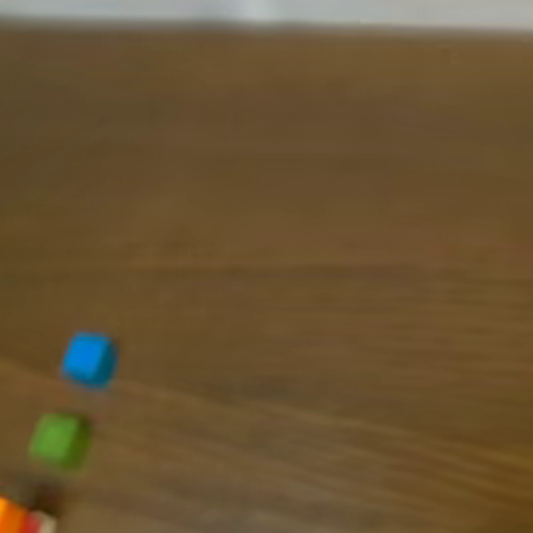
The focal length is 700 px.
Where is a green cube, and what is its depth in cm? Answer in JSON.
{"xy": [58, 442], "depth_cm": 45.0}
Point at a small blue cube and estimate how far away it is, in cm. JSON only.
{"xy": [92, 357], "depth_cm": 48.5}
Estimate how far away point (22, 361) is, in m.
0.522
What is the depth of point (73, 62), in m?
0.718
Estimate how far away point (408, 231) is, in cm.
53.7
